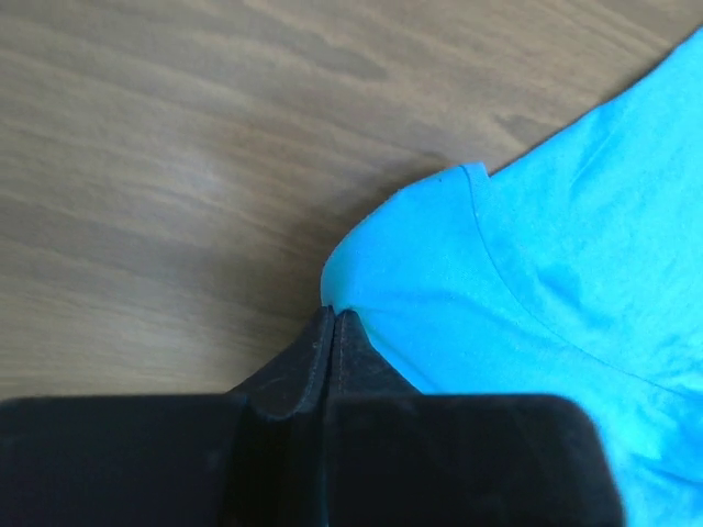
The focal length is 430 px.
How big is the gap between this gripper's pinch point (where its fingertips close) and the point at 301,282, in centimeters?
3.3

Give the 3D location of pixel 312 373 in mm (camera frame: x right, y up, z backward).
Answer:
(-9, -21, -87)

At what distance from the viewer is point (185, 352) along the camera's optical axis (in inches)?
6.81

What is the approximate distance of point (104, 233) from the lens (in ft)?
0.514

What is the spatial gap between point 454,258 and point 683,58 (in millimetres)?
133

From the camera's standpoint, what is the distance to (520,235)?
7.43 inches

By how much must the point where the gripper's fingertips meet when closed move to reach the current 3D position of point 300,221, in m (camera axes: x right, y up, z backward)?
(-0.016, 0.035, -0.021)

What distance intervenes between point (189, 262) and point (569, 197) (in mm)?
164

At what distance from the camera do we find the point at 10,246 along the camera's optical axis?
0.151m

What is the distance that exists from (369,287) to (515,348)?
8.1cm

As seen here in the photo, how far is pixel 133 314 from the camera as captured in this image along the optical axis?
165 mm

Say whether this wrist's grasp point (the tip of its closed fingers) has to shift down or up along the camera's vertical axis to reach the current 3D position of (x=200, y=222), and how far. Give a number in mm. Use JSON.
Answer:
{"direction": "up", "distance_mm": 34}

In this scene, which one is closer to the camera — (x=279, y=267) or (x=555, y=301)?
(x=279, y=267)

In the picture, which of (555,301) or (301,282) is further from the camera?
(555,301)

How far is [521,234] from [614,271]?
0.185ft

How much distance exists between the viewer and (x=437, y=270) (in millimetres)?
183

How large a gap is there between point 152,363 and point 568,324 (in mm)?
188

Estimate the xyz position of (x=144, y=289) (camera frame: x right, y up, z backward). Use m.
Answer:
(-0.081, -0.008, -0.164)

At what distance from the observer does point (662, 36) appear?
0.184 m

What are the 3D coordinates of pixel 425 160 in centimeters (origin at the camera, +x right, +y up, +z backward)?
(2.9, 4.4, -17.5)

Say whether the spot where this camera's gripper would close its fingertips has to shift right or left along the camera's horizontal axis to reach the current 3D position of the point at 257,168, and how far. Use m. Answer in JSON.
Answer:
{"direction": "left", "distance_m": 0.031}

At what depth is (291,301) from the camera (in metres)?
0.177

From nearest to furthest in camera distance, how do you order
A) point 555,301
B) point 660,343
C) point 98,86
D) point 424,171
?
point 98,86 < point 424,171 < point 555,301 < point 660,343

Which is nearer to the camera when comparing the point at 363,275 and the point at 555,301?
the point at 363,275

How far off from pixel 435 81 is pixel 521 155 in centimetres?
4.9

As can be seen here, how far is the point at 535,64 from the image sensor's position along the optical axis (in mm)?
175

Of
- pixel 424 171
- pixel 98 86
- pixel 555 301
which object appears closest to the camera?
pixel 98 86
